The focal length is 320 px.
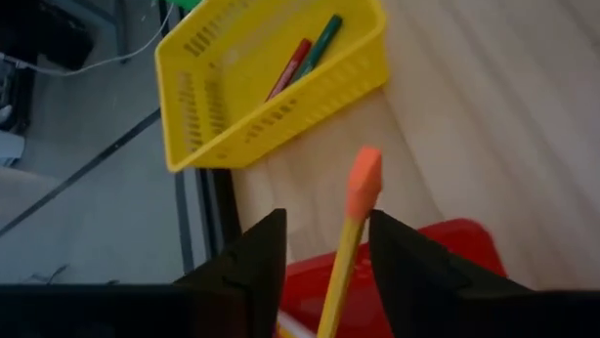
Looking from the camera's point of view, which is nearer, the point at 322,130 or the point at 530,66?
the point at 530,66

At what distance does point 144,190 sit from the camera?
66.22 inches

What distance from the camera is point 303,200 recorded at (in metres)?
0.207

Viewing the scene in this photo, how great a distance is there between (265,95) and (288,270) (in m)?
0.130

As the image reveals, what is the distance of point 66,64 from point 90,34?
0.991ft

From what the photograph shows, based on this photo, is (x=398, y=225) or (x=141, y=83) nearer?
(x=398, y=225)

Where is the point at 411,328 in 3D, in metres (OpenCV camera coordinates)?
(0.028, 0.039, 0.077)

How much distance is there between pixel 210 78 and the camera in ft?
0.878

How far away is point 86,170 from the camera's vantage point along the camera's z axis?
2081 millimetres

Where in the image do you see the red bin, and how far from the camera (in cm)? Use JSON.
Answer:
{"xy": [469, 241], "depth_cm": 14.1}

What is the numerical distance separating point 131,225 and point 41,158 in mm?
1490

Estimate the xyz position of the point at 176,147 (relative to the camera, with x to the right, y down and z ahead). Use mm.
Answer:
(-82, -15, 211)

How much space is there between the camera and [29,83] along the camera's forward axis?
9.372ft

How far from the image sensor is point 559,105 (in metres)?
0.144

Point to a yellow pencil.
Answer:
[344, 257]

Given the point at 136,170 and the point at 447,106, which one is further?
the point at 136,170

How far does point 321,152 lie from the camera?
208 mm

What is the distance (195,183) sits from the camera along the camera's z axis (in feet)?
0.806

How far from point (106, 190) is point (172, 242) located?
2.412ft
